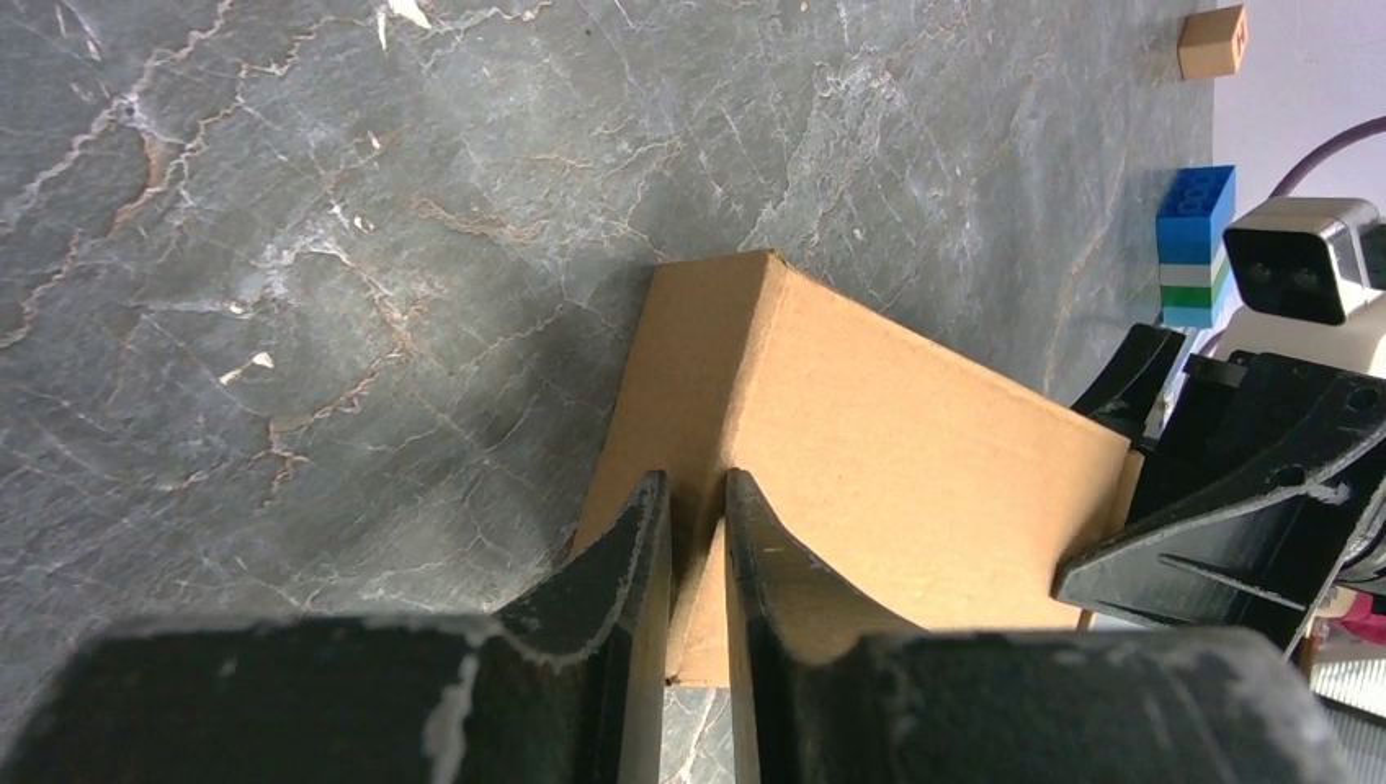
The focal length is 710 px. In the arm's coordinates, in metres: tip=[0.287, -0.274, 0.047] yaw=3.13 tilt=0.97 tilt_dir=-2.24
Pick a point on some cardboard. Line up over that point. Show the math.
Cardboard: pixel (940, 481)
Where the gripper would land: (585, 446)
Gap right in the image: about 0.072 m
Gap up in the image: about -0.011 m
Image right, in the arm's axes = (cos(yaw), sin(yaw)) = (cos(3.13), sin(3.13)) = (-1.000, 0.012)
Image up, in the arm's axes = (-sin(yaw), cos(yaw)) = (-0.012, -1.000)
Move = gap right * image right + gap up * image up = 0.072 * (-1.000, 0.012) + (-0.011) * (-0.012, -1.000) = (-0.072, 0.012) m
Target = tip + move = (0.287, -0.274) + (-0.072, 0.012) = (0.215, -0.262) m
Distance to move = sqrt((-0.072)^2 + 0.012^2) = 0.073 m
Lined up before moving (within 0.02 m)? 0.073 >= 0.02, so no
